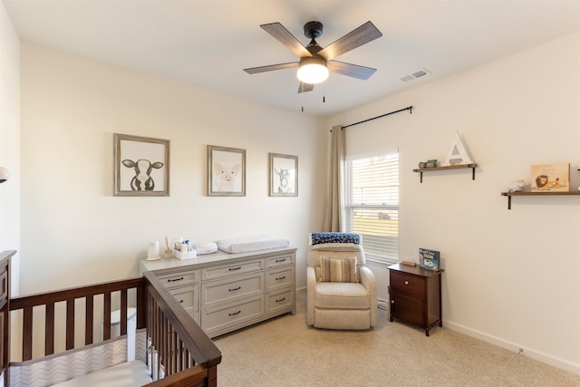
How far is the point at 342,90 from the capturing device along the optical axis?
3.30 metres

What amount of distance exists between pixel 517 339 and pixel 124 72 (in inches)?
179

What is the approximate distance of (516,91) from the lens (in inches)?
98.3

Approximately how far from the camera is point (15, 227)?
2127mm

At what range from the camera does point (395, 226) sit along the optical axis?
3.55 m

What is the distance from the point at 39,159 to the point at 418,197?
382cm

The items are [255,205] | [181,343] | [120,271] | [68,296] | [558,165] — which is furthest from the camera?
[255,205]

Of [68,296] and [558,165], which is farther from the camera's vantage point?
[558,165]

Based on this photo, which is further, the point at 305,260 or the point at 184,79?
the point at 305,260

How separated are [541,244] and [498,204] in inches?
17.9

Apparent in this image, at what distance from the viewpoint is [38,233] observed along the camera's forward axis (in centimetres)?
232

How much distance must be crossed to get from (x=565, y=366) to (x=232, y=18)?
3783mm

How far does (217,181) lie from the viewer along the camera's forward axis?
3.32 m

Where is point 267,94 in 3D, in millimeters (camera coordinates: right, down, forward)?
(-281, -1250, 3432)

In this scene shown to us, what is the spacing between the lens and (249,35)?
218 cm

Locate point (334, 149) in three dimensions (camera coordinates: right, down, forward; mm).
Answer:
(693, -686, 4188)

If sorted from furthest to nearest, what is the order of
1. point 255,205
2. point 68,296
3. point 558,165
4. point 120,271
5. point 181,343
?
point 255,205, point 120,271, point 558,165, point 68,296, point 181,343

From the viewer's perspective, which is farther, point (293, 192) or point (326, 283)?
point (293, 192)

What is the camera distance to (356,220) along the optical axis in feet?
13.4

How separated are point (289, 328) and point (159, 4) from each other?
309 cm

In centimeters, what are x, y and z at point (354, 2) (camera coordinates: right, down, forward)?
(43, -127, 180)

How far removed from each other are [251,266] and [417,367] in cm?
178

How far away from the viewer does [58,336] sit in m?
2.41
